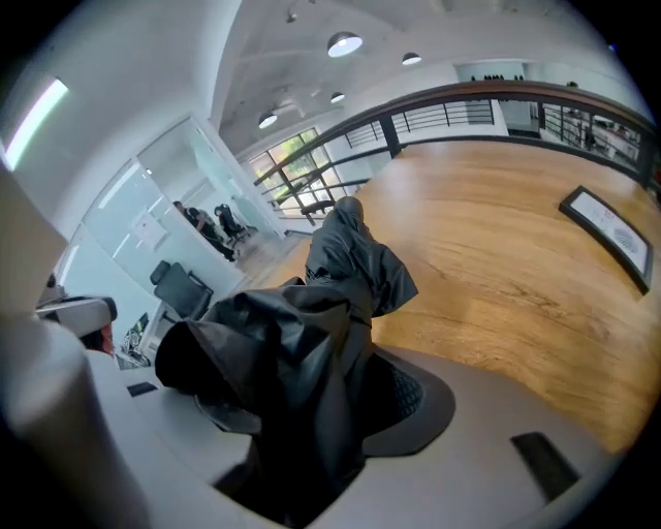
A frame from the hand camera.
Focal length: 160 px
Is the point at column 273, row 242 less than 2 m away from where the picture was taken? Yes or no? No.
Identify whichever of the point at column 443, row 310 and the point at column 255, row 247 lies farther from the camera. point at column 255, row 247
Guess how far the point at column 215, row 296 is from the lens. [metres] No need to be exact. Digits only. 2.1
